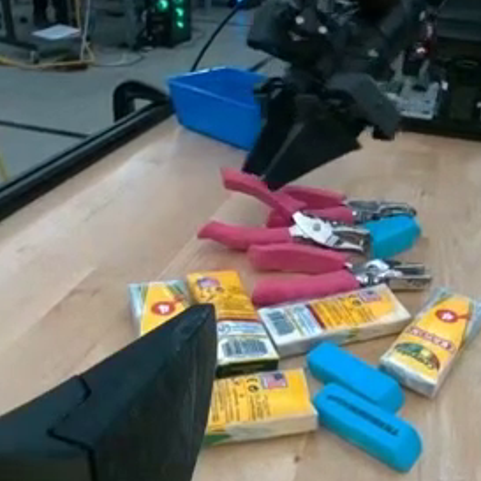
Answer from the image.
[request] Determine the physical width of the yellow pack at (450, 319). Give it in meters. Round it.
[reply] Approx. 0.03 metres.
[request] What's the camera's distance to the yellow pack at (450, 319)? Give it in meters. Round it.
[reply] Approx. 0.36 metres.
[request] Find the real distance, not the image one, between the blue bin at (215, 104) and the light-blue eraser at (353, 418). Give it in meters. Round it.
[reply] Approx. 0.43 metres.
